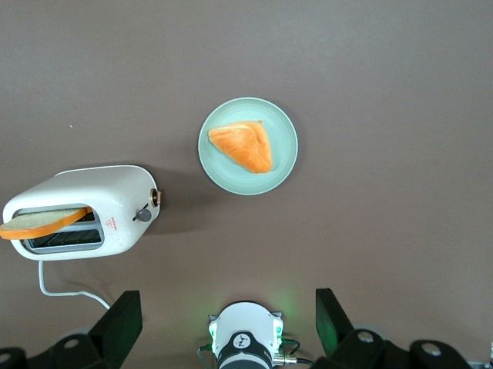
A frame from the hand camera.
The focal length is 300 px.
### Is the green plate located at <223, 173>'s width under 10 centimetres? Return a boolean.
False

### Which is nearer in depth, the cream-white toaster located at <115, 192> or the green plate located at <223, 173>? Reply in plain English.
The closer one is the cream-white toaster.

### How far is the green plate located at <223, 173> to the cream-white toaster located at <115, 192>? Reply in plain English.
Around 21.6 centimetres, point to point.

